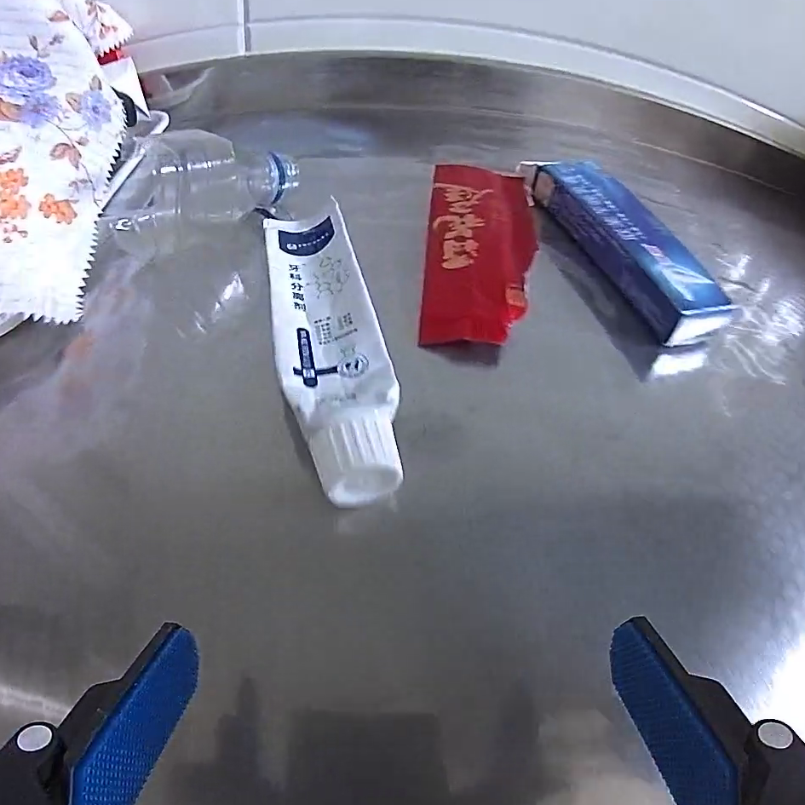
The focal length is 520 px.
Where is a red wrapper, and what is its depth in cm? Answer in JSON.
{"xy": [474, 256], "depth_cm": 21.6}
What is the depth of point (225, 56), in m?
0.292
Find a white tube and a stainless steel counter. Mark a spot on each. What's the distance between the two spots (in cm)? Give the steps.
White tube: at (333, 346), depth ~ 18.9 cm
Stainless steel counter: at (493, 516), depth ~ 17.0 cm
Difference in the image plane ~ 8.3 cm
Depth difference = 18.9 - 17.0 = 1.9 cm
Distance = sqrt(difference in the image plane**2 + depth difference**2) = sqrt(8.3**2 + 1.9**2) = 8.5 cm
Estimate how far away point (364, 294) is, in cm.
19.6
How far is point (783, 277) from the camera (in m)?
0.277
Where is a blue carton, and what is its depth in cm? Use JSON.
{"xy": [629, 252], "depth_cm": 21.6}
